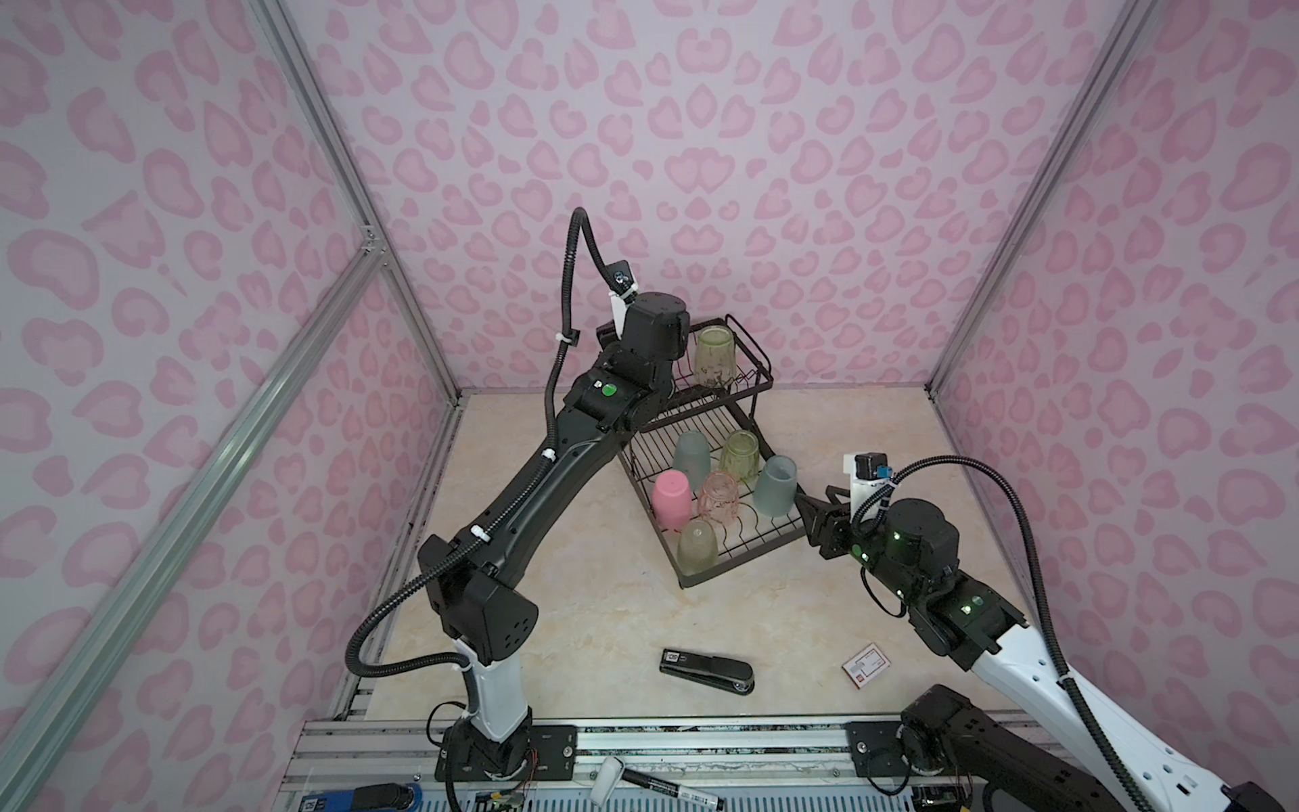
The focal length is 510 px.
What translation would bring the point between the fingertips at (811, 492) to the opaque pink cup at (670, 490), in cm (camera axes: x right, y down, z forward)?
-20.8, 1.4, 14.4
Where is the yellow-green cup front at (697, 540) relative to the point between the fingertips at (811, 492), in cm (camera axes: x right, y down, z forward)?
-16.3, 9.2, 10.2
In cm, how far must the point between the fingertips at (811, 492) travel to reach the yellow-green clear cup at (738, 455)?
23.5
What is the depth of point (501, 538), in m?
0.465
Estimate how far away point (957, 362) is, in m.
1.182
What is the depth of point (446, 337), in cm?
114.5
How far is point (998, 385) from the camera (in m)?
1.050
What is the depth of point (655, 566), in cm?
93.8
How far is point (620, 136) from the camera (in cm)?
84.4
